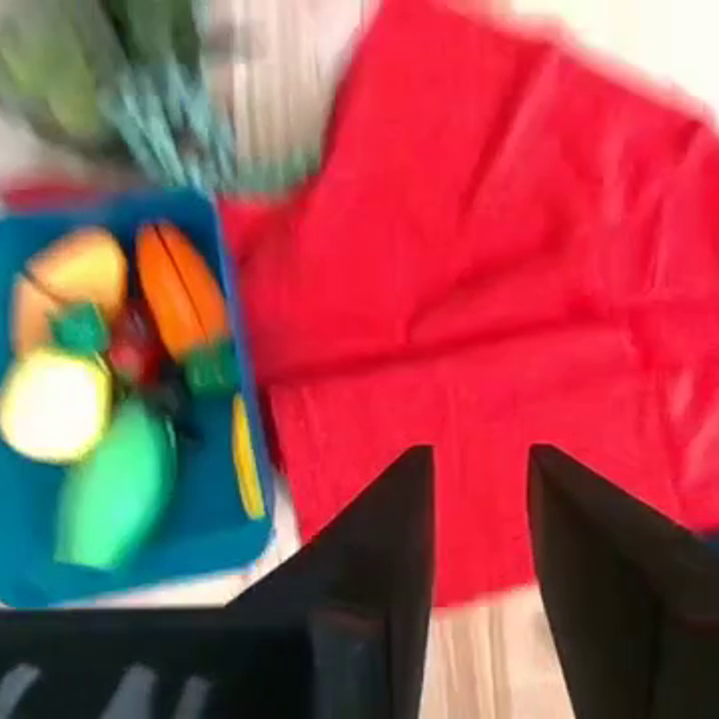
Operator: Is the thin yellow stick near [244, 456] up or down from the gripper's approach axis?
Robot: Down.
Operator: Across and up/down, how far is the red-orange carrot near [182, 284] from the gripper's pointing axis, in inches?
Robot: 5.4 inches to the left, 1.0 inches down.
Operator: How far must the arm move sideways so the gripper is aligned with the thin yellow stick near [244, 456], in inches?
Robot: 4.1 inches to the left.
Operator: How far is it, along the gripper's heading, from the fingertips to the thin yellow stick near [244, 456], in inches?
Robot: 7.6 inches.
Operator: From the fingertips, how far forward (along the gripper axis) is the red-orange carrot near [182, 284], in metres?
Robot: 0.232 metres.
